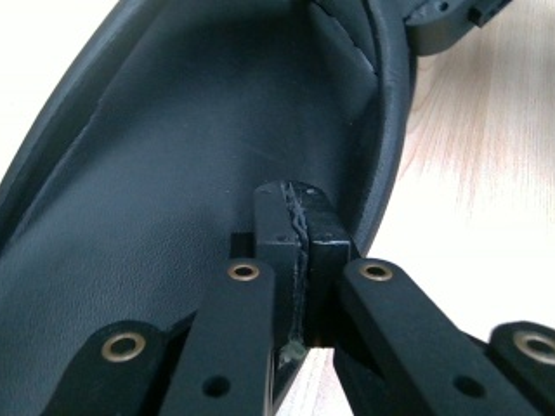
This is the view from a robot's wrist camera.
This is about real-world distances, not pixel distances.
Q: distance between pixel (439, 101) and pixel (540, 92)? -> Roughly 8.9 centimetres in a straight line.
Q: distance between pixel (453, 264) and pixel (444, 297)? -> Roughly 1.7 centimetres in a straight line.
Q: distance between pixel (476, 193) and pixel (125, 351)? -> Roughly 18.6 centimetres in a straight line.
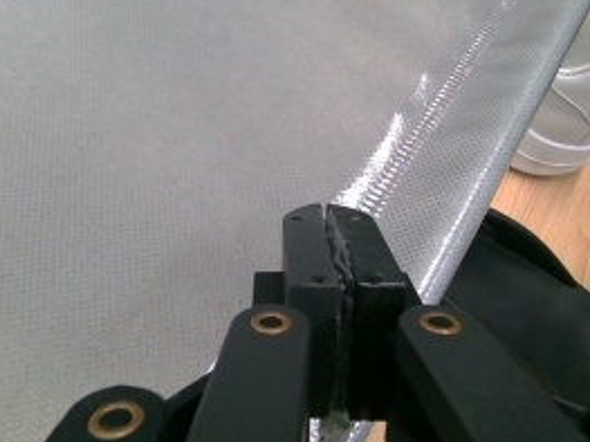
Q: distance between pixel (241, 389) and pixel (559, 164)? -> Roughly 38.7 centimetres in a straight line.
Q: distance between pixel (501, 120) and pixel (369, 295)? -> Roughly 8.0 centimetres in a straight line.
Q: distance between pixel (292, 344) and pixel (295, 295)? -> Roughly 1.2 centimetres in a straight line.
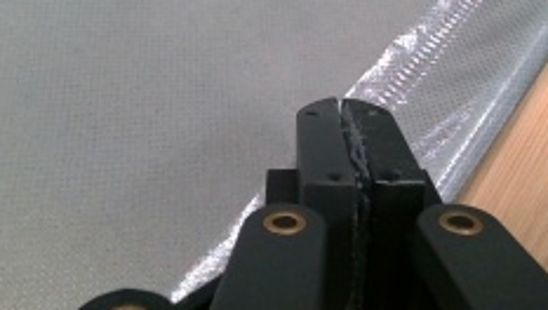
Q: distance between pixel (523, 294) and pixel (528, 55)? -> Roughly 7.2 centimetres in a straight line.
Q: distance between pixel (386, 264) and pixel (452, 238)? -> Roughly 1.6 centimetres in a straight line.
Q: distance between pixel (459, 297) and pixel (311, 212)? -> Roughly 2.5 centimetres in a straight line.
